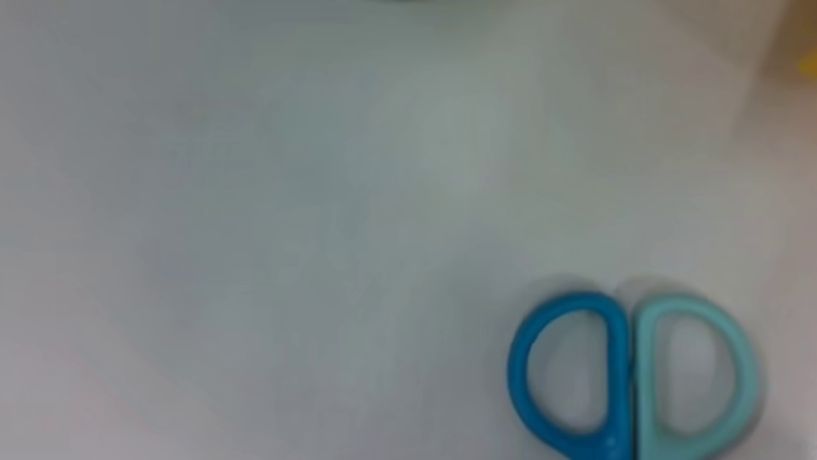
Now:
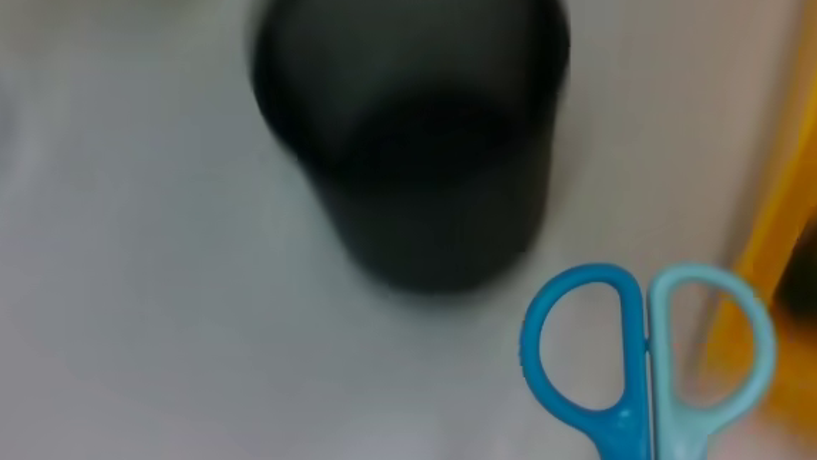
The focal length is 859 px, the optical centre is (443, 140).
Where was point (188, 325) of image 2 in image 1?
out of view
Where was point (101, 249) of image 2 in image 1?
out of view
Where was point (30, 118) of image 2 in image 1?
out of view
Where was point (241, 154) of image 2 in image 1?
out of view
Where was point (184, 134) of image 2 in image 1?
out of view
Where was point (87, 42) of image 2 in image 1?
out of view
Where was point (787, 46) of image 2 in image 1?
out of view
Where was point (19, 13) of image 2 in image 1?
out of view
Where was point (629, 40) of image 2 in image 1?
out of view
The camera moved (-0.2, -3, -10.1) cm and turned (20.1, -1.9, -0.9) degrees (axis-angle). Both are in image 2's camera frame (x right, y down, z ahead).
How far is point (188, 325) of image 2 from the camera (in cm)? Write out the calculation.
In image 1: out of view, so can't triangulate
Depth by eye ≈ 31.8 cm
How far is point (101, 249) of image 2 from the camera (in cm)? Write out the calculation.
In image 1: out of view, so can't triangulate
Depth by eye ≈ 33.2 cm
